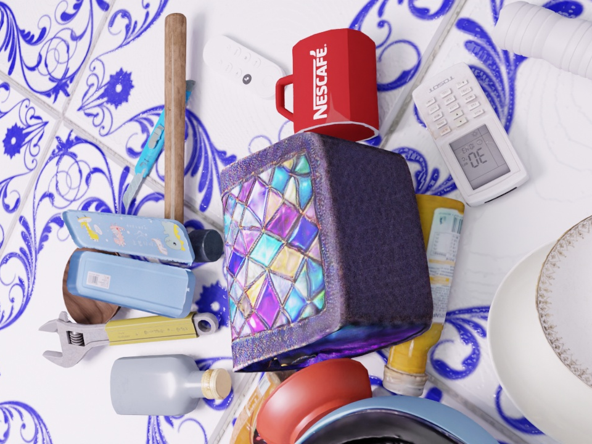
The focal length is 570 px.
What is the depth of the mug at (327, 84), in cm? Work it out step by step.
Edge pixels: (342, 28), (343, 139)
Physical size ≈ 11.9 cm
Apparent size = √((343 - 342)² + (139 - 28)²) = 111 px
Distance = focal length · physical size / apparent size = 570 · 11.9 / 111 = 61.1 cm
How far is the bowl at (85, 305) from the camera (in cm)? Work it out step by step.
Edge pixels: (89, 248), (89, 324)
Physical size ≈ 10.5 cm
Apparent size = 324 - 248 = 76 px
Distance = focal length · physical size / apparent size = 570 · 10.5 / 76 = 78.8 cm
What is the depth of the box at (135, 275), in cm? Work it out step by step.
Edge pixels: (67, 278), (194, 277)
Physical size ≈ 15.9 cm
Apparent size = √((194 - 67)² + (278 - 277)²) = 127 px
Distance = focal length · physical size / apparent size = 570 · 15.9 / 127 = 71.4 cm
